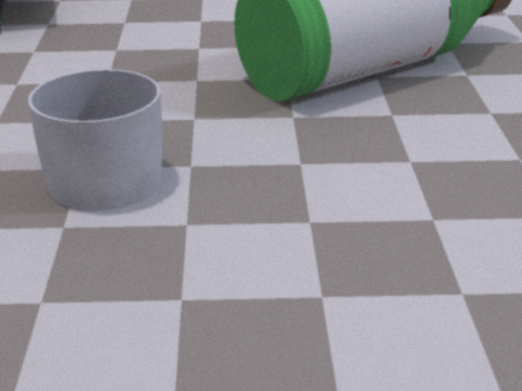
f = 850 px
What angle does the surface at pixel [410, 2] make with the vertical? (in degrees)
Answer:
27
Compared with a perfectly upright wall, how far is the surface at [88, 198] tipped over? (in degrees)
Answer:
6
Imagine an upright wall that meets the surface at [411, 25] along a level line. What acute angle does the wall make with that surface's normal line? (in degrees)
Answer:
85
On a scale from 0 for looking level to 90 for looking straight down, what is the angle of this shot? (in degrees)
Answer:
30
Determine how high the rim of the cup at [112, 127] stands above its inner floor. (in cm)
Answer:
3
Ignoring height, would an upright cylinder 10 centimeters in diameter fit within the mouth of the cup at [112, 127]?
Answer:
No.
